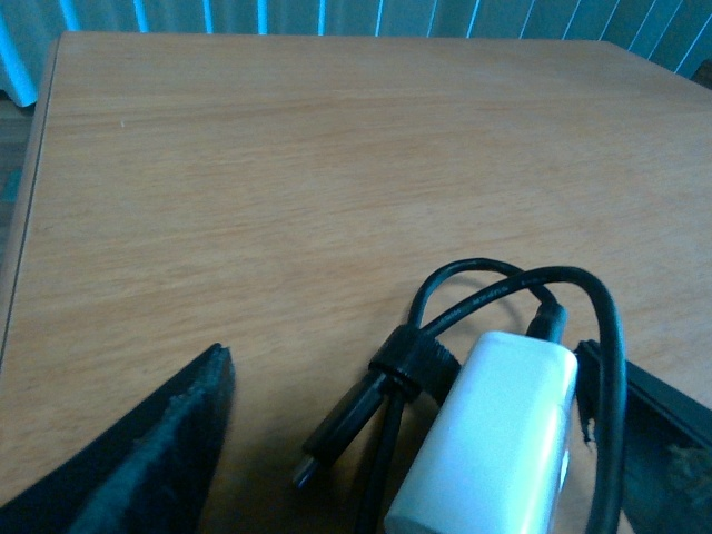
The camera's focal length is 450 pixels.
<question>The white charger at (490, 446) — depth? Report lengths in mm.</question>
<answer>84 mm</answer>
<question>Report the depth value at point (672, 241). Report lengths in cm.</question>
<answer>19.0 cm</answer>
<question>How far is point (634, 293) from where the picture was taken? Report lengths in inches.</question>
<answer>6.4 in</answer>
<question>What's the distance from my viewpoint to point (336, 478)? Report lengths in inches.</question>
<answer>4.2 in</answer>
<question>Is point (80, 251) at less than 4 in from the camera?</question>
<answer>no</answer>
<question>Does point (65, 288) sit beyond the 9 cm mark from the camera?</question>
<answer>yes</answer>
